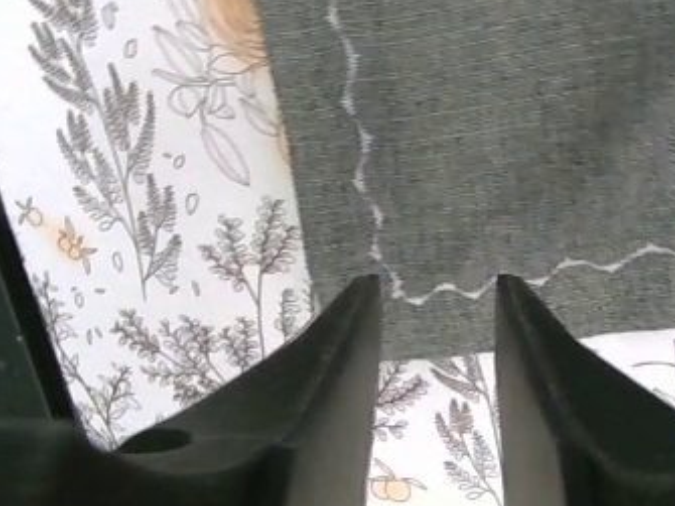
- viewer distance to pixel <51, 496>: 1.4 inches.
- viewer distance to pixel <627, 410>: 3.2 inches.
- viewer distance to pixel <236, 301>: 10.0 inches.
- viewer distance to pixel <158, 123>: 9.3 inches.
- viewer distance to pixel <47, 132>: 9.9 inches.
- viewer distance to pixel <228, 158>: 9.2 inches.
